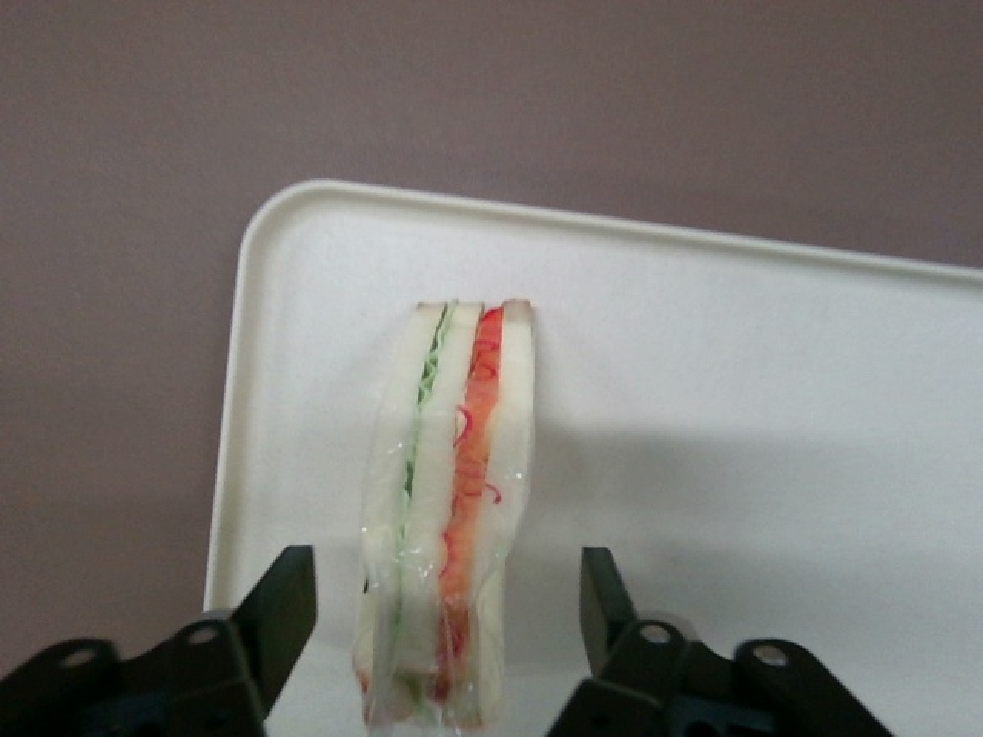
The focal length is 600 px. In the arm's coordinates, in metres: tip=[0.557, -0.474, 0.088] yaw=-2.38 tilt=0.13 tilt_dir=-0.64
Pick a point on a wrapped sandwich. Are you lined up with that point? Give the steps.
Wrapped sandwich: pixel (452, 493)
Where the gripper would land: (451, 567)
Error right in the picture ≈ 0.000 m
Error up in the picture ≈ 0.021 m
Picture right, in the arm's axes = (cos(yaw), sin(yaw)) = (cos(-2.38), sin(-2.38)) = (-0.724, -0.690)
Picture up, in the arm's axes = (-sin(yaw), cos(yaw)) = (0.690, -0.724)
Move = error right × picture right + error up × picture up = 0.000 × (-0.724, -0.690) + 0.021 × (0.690, -0.724) = (0.014, -0.015) m
Target = tip + move = (0.557, -0.474) + (0.014, -0.015) = (0.571, -0.489) m
Length of the move = √(0.014² + (-0.015)²) = 0.021 m
Lined up (within 0.02 m)? 0.021 ≥ 0.02, so no
